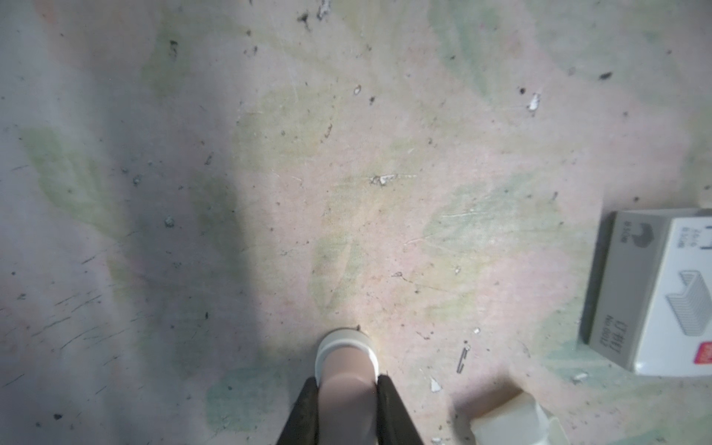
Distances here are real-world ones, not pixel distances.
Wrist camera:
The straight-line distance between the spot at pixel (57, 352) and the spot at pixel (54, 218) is 0.067 m.
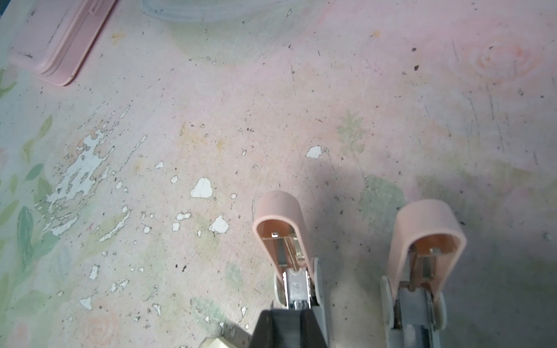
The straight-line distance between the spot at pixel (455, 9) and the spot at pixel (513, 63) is 0.058 m.
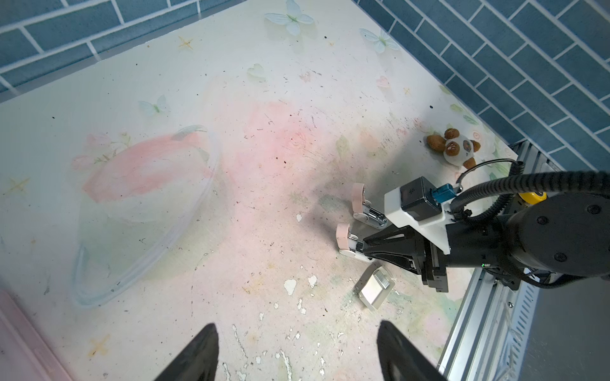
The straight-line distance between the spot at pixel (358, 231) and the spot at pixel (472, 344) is 0.258 m.
